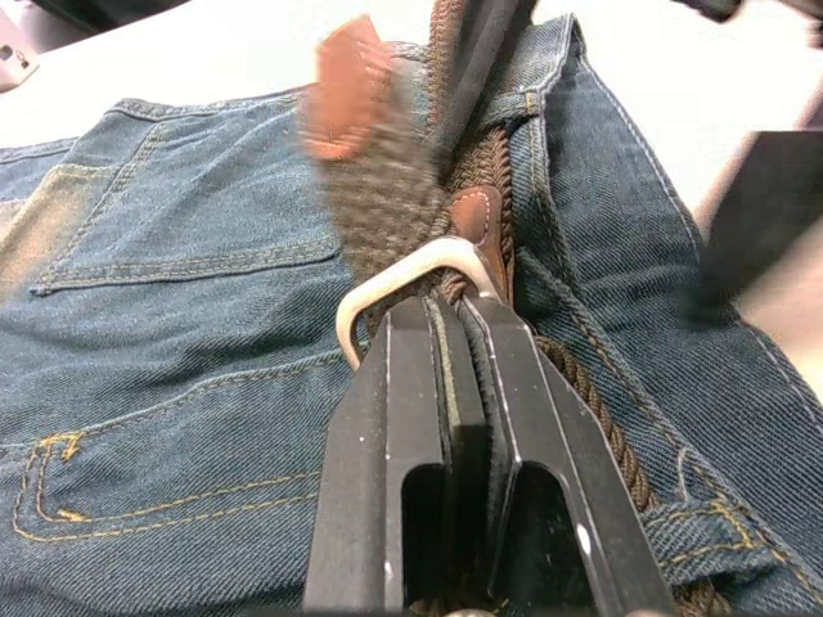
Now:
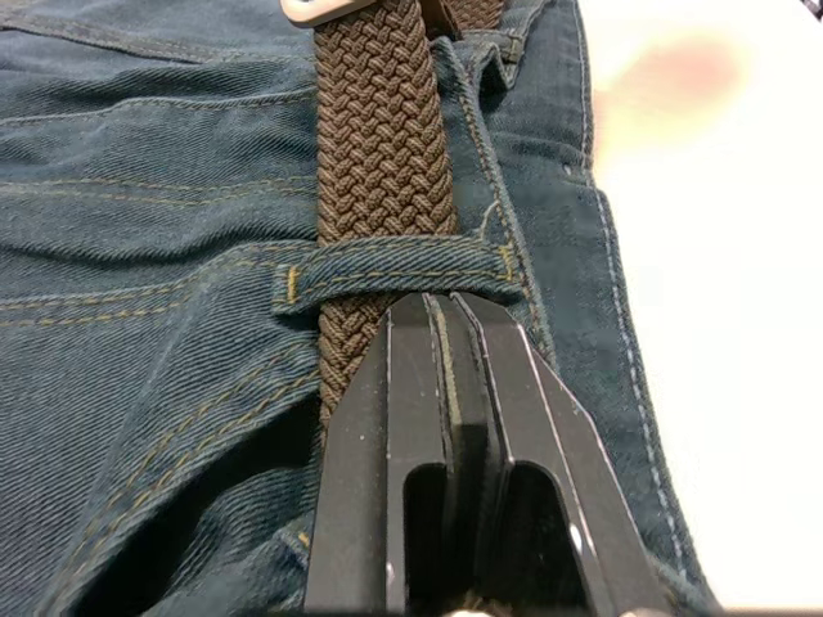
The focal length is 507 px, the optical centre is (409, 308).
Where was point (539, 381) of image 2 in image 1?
on the gripper
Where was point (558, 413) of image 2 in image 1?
on the gripper
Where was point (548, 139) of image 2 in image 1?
[660, 275]
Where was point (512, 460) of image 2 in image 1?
on the gripper
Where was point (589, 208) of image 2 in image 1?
[757, 358]
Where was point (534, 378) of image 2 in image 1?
on the gripper
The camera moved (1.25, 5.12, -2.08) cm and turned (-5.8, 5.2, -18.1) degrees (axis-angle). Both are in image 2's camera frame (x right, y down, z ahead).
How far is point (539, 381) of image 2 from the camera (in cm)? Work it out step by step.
In image 1: it moves with the camera, so can't triangulate
Depth ≈ 6.6 cm
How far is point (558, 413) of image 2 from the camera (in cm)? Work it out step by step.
In image 1: it moves with the camera, so can't triangulate
Depth ≈ 6.3 cm
